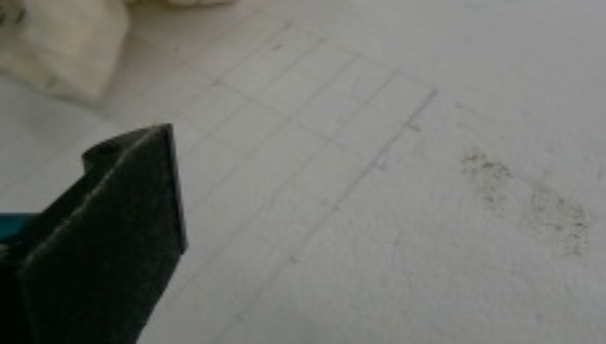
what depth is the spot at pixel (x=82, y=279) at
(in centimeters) 7.4
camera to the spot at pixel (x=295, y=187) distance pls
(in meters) 0.203
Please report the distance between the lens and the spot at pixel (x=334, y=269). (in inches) 7.1
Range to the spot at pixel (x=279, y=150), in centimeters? 21.4
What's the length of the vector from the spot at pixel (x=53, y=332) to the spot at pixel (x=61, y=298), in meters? 0.004
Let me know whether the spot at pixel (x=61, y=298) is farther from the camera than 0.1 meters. no
